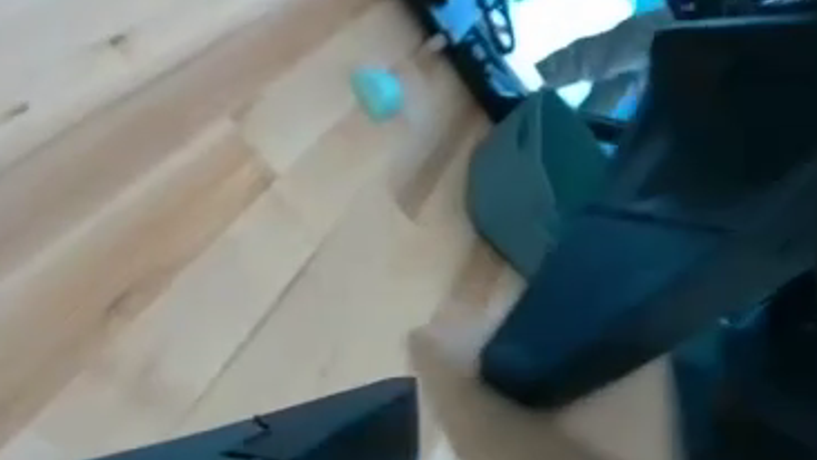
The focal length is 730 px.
How far left or right of the fingertips is the tan block at (539, 425)?
=> 0.5 cm to the left
